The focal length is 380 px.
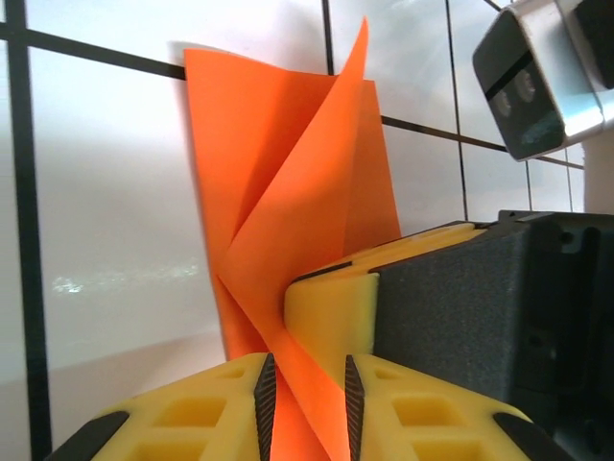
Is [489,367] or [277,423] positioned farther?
[277,423]

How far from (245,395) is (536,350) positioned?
0.226 feet

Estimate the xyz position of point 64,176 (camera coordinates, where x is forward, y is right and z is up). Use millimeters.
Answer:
(89, -57, 13)

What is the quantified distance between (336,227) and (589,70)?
83 mm

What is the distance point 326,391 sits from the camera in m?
0.13

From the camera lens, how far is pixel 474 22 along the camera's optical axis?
237mm

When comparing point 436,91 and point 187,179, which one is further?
point 436,91

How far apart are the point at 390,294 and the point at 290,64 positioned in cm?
9.1

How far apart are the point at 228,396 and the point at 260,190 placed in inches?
2.74

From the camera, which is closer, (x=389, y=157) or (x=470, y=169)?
(x=389, y=157)

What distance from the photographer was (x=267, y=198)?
0.12 m

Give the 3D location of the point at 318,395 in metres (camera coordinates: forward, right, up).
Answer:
(0.132, 0.004, -0.056)

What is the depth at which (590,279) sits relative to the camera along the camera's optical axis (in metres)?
0.09

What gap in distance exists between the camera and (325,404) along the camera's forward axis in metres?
0.13

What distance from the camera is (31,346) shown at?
0.08 metres

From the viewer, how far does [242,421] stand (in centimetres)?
6.3

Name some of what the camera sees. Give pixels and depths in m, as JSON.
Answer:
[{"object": "paper", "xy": [288, 173], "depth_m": 0.125}]

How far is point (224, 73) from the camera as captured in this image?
0.384 feet
